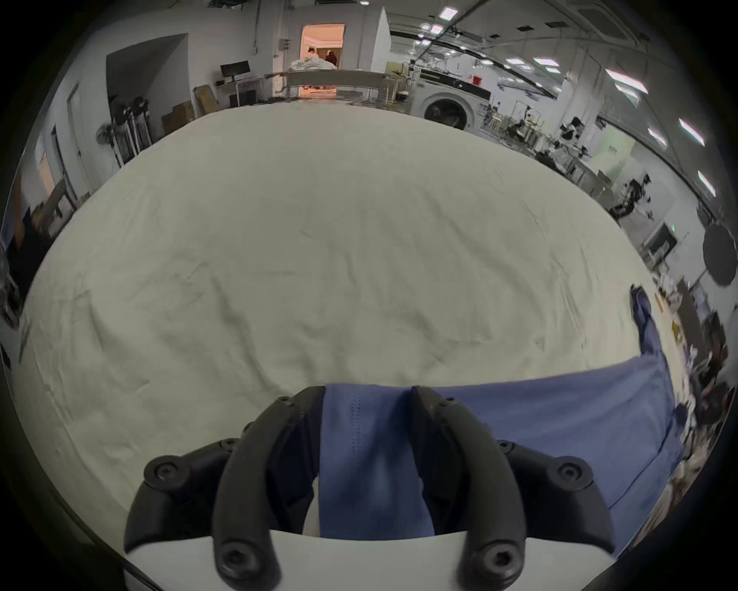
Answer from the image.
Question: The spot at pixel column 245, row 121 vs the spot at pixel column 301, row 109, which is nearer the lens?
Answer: the spot at pixel column 245, row 121

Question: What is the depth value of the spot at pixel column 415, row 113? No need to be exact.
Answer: 128 cm

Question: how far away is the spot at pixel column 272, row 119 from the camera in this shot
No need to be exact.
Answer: 38 cm

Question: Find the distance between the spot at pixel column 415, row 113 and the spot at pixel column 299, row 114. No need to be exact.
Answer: 139 cm

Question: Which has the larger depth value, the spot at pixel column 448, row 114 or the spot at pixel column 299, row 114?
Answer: the spot at pixel column 448, row 114

